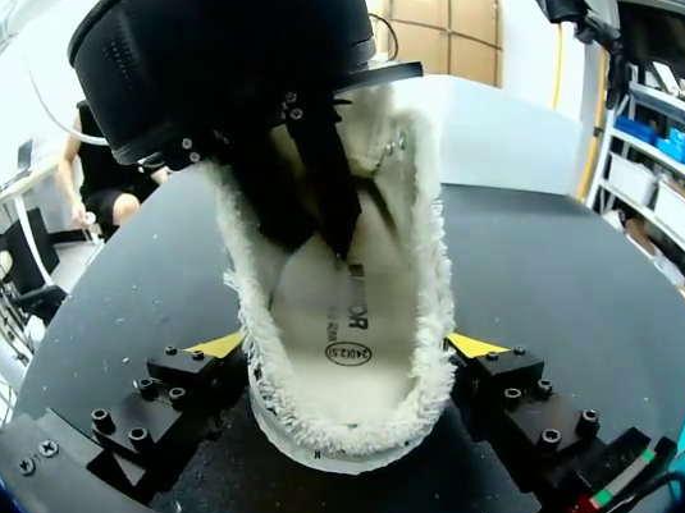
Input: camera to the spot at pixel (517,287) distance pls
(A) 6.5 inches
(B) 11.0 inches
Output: A
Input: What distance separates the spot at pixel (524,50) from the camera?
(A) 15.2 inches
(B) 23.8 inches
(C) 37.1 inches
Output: C
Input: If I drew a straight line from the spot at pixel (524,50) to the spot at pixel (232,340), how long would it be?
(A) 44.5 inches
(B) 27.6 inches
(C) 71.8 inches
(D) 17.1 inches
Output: C
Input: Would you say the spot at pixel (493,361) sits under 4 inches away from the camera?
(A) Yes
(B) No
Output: A
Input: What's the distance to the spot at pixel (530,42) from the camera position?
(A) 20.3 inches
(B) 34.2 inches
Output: B
